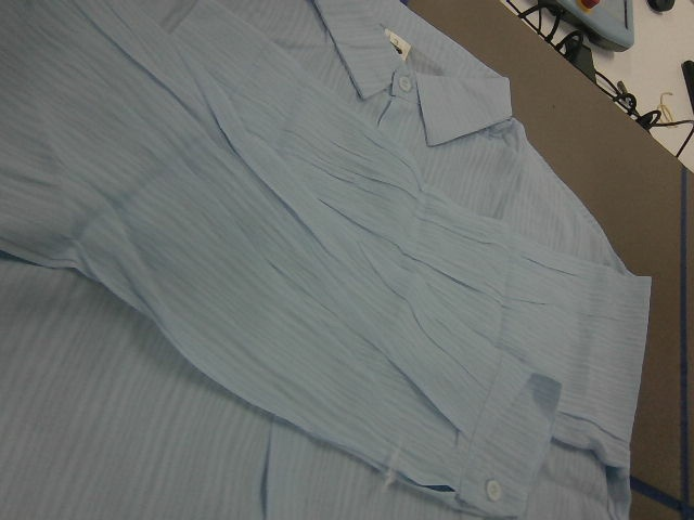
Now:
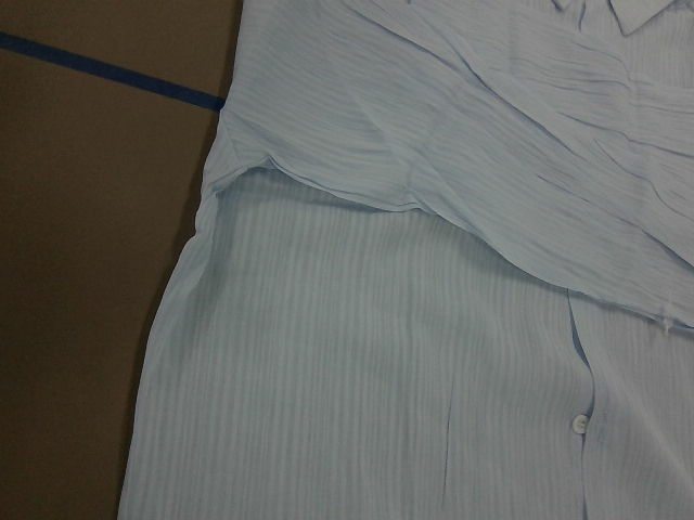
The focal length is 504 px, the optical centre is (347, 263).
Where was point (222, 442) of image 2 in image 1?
out of view
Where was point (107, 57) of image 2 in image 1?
out of view
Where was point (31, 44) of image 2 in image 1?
out of view
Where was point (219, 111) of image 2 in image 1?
hidden
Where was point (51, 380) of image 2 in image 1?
out of view
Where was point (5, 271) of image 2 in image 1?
out of view
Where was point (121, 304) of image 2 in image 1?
out of view
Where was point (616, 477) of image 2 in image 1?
out of view
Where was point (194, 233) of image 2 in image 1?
out of view
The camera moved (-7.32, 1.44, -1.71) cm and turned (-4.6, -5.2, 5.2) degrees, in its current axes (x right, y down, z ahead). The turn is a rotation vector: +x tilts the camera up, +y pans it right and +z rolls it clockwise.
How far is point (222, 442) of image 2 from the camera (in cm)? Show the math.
In image 1: out of view, so can't triangulate
Depth by eye: about 26.6 cm
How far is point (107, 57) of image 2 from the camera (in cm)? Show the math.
In image 1: out of view, so can't triangulate
Depth by eye: about 29.9 cm
